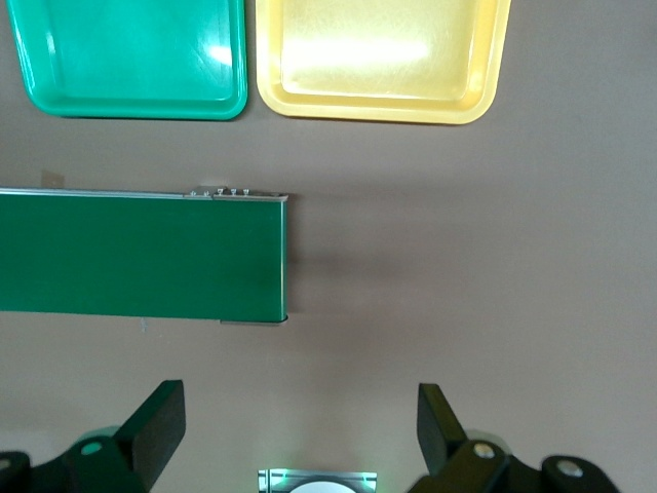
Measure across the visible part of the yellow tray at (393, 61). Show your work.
True span ≈ 26.5 cm
Edges: (258, 62), (500, 62)
Span in pixels = 500 - 258 = 242 px
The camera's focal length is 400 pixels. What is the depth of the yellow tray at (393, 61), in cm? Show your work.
Distance = focal length * true span / span in pixels = 400 * 26.5 / 242 = 43.8 cm
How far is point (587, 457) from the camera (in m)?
0.634
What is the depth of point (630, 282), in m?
0.534
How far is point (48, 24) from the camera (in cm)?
44.6
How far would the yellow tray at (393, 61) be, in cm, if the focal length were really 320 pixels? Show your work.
Distance = focal length * true span / span in pixels = 320 * 26.5 / 242 = 35.0 cm
